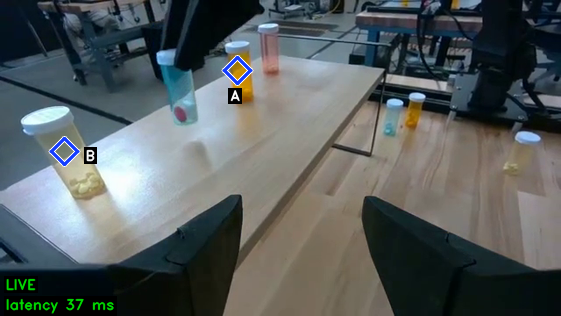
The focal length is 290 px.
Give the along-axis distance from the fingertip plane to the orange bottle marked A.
That'd be 9.0 inches.
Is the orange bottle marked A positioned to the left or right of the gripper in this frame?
left
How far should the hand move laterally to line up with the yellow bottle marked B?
Looks like 6.0 inches to the left.
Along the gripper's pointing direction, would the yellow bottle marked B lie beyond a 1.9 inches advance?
Yep
